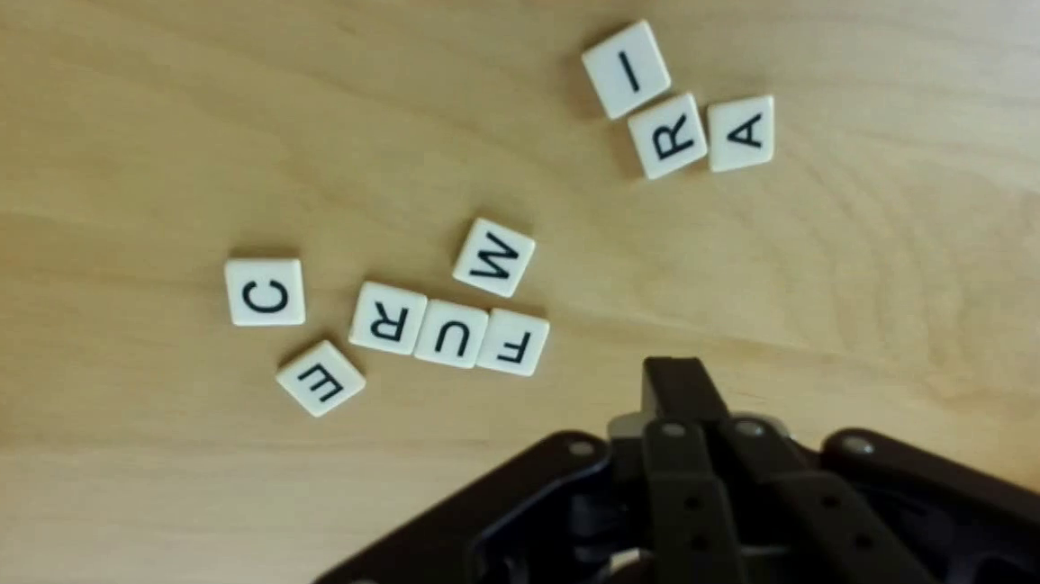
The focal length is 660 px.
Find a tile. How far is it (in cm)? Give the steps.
Location: (623, 61)
Edge pixels: (611, 36), (644, 102)
Apparent size = √((644 − 611)² + (102 − 36)²) = 74 px
True size ≈ 1.9 cm
Distance = focal length × true size ÷ apparent size = 660 × 1.9 ÷ 74 = 16.9 cm
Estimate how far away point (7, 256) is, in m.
0.165
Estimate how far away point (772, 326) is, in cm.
22.3
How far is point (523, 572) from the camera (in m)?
0.106
